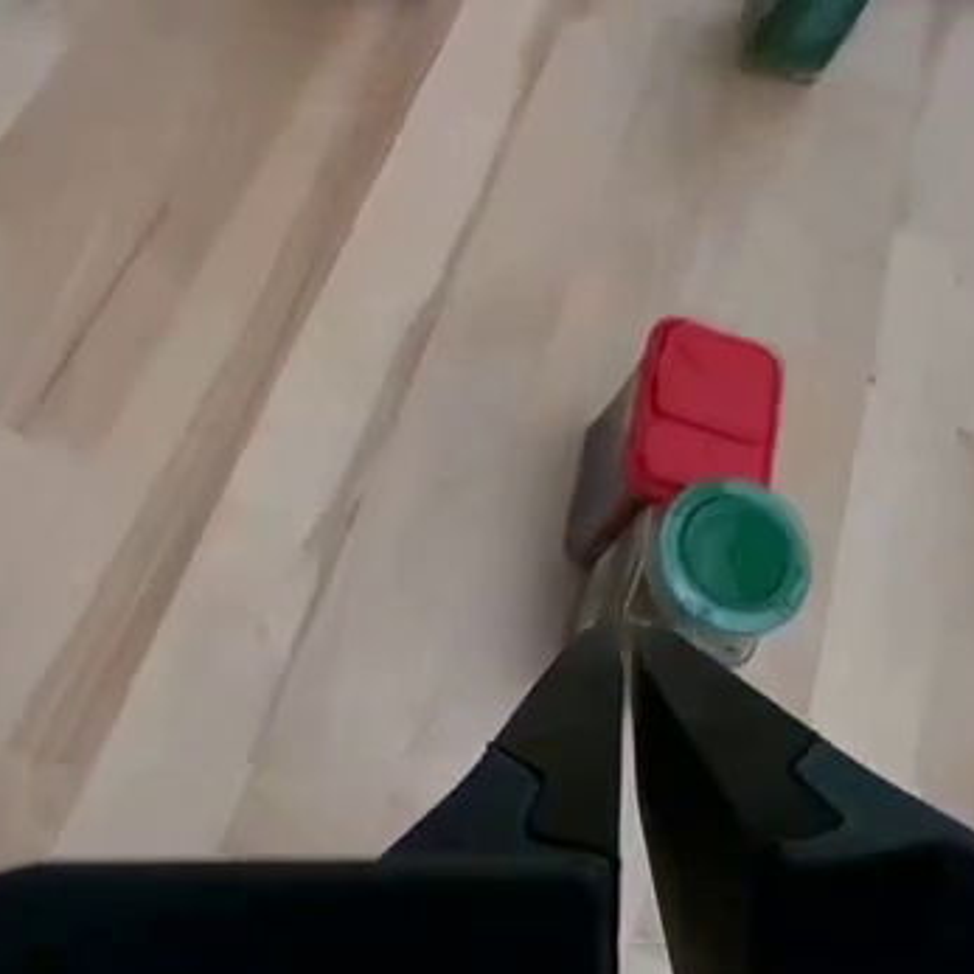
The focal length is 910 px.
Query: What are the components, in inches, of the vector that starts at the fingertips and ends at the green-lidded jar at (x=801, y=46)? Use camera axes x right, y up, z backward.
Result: (5.0, 9.7, -13.1)
